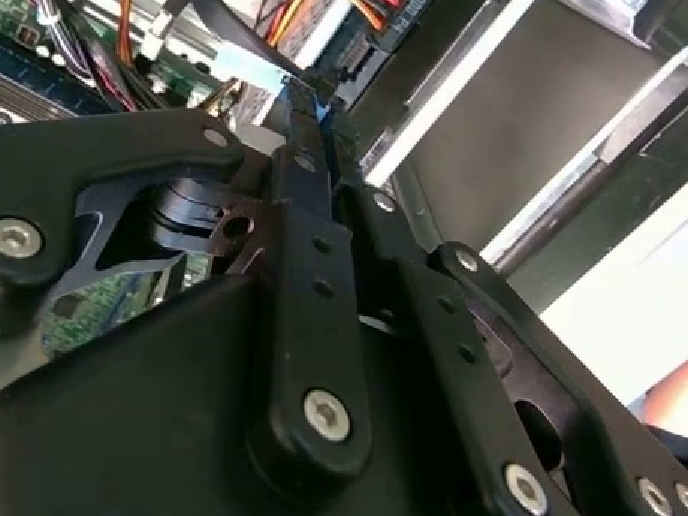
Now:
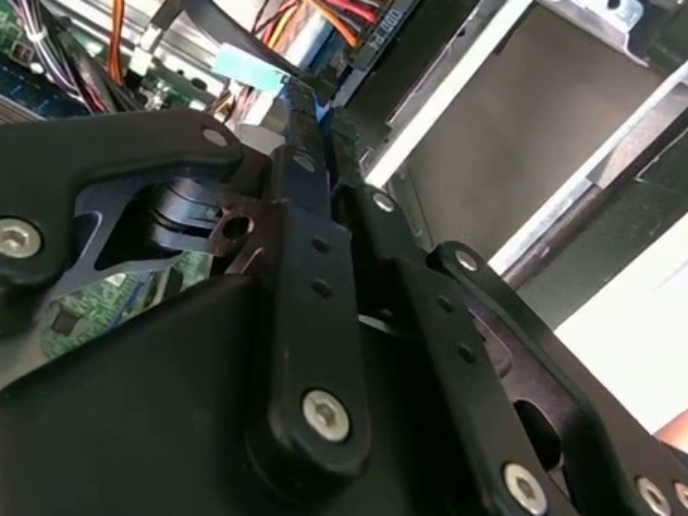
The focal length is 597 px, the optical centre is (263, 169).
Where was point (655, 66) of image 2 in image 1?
[659, 49]
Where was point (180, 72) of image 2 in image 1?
[184, 56]
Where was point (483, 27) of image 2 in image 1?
[498, 13]
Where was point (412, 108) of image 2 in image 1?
[427, 90]
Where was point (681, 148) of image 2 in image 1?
[681, 125]
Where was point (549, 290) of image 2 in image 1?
[554, 262]
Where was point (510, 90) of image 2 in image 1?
[508, 74]
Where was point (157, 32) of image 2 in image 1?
[168, 18]
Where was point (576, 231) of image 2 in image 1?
[582, 203]
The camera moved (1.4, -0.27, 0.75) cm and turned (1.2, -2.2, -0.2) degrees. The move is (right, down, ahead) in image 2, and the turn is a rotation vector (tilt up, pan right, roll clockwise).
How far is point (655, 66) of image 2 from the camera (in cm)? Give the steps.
Match in image 1: (659, 49)
Lens distortion: small
Without the rotation = (659, 49) rotated by (-1.2, 2.2, 0.2) degrees = (692, 60)
Parallax in x = 692 - 655 = 37 px
Pixels from centre = 692 - 263 = 429 px
Depth = (focal length * move right - pixels from centre * move ahead) / parallax = (597 * 1.4 - 429 * 0.75) / 37 = (835.8 - 321.75) / 37 = 514.05 / 37 = 13.9 cm
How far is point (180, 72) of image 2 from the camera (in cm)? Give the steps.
Match in image 1: (184, 56)
Lens distortion: small
Without the rotation = (184, 56) rotated by (-1.2, 2.2, 0.2) degrees = (208, 69)
Parallax in x = 208 - 180 = 28 px
Pixels from centre = 208 - 263 = -55 px
Depth = (focal length * move right - pixels from centre * move ahead) / parallax = (597 * 1.4 - (-55) * 0.75) / 28 = (835.8 - (-41.25)) / 28 = 877.05 / 28 = 31.3 cm
